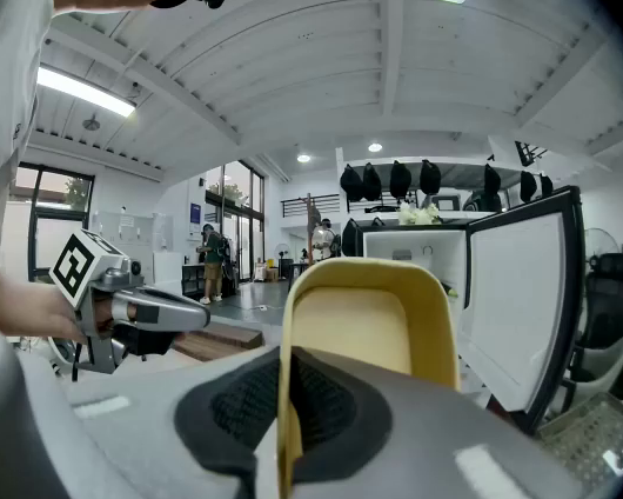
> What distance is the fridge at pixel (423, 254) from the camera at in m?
0.77 meters, roughly.
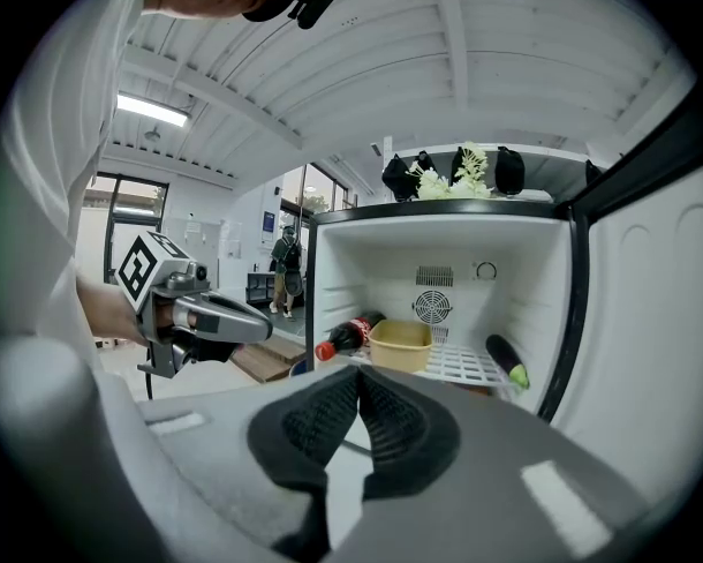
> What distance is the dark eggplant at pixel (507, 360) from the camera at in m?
0.22 meters, roughly.
